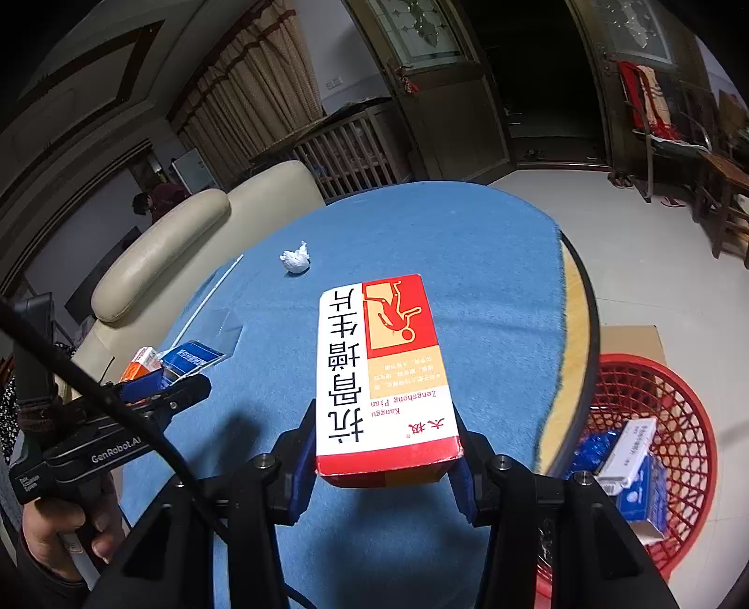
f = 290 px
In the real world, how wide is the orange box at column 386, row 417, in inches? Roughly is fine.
approx. 2 inches

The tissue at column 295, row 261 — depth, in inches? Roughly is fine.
approx. 19 inches

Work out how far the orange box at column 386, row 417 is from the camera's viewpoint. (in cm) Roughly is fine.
approx. 9 centimeters

